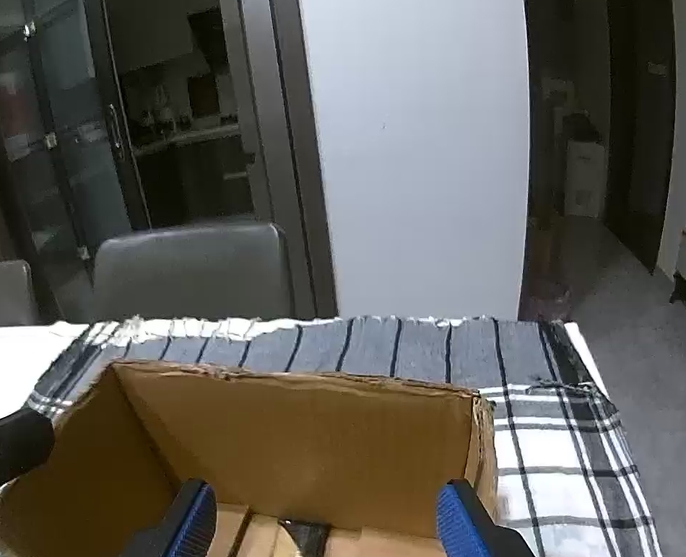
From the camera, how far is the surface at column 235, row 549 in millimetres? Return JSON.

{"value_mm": 271}

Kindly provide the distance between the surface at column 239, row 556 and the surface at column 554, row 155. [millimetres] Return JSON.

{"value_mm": 3412}

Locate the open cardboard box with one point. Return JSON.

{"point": [292, 383]}

